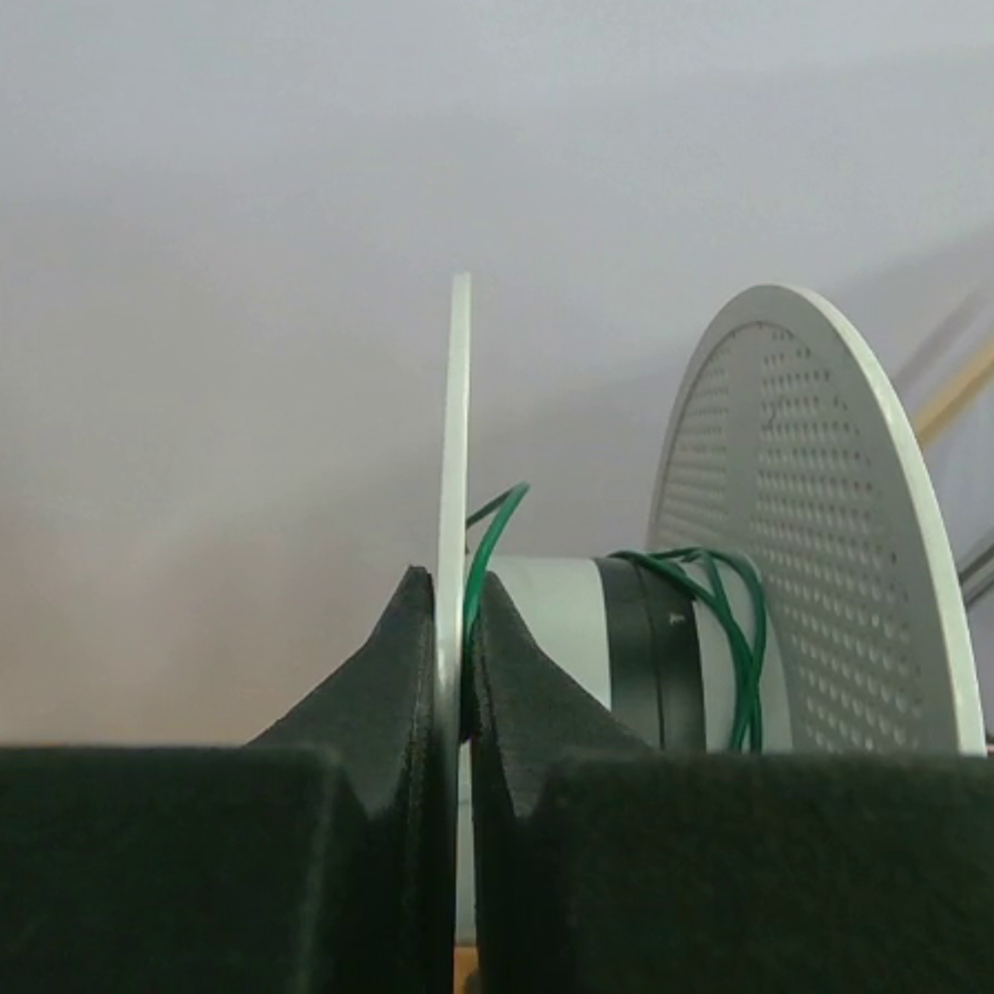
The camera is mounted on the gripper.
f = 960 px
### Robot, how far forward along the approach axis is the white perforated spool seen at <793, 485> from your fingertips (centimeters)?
Approx. 2.9 cm

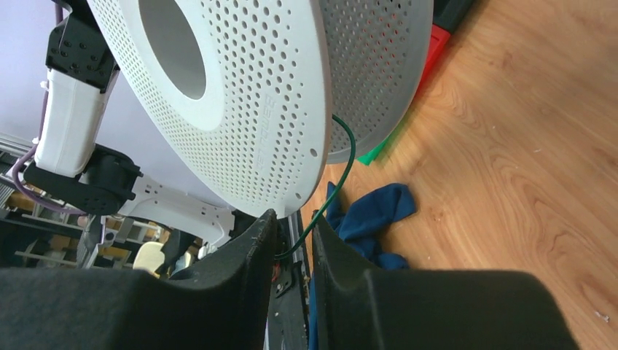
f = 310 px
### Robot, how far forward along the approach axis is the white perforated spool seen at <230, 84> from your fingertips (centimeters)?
Approx. 2.3 cm

